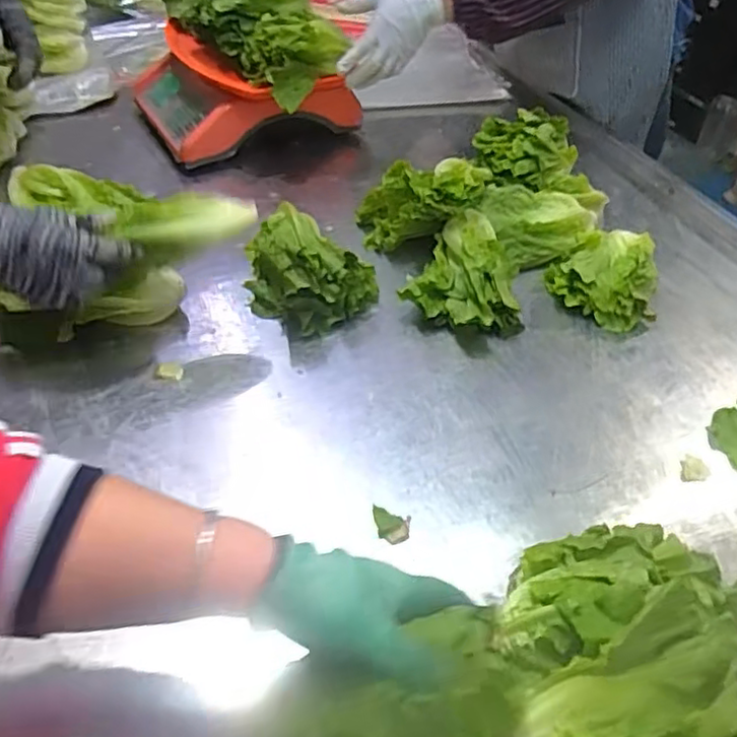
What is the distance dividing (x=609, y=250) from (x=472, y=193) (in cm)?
18.6

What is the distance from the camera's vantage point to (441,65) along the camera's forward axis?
126.5 cm

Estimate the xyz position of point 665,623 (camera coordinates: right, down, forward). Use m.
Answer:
(0.194, 0.164, 0.452)

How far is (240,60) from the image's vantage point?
92.0 centimetres

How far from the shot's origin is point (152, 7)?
1.274 metres

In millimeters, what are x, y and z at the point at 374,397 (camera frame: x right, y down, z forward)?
(7, 27, 695)

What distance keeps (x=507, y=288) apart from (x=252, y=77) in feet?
1.510

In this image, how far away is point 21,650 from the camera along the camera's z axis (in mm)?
519

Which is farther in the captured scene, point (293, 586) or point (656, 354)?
point (656, 354)

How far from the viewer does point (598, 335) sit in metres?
0.785

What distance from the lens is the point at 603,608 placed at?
451mm

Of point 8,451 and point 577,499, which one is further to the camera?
point 577,499

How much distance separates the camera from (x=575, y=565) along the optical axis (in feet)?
1.651

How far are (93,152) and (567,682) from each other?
0.935m

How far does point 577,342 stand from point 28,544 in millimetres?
585

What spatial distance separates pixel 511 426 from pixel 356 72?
55.1cm

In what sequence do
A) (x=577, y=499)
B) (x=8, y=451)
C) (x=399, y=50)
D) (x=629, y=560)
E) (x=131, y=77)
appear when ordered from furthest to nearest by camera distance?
(x=131, y=77), (x=399, y=50), (x=577, y=499), (x=629, y=560), (x=8, y=451)

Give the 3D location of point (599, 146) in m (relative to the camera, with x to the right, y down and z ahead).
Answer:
(0.422, -0.403, 1.159)

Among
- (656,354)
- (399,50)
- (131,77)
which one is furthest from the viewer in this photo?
(131,77)

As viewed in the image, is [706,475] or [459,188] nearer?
[706,475]

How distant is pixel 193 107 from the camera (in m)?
0.989

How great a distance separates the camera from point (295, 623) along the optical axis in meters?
0.397

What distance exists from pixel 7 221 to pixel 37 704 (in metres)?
0.369
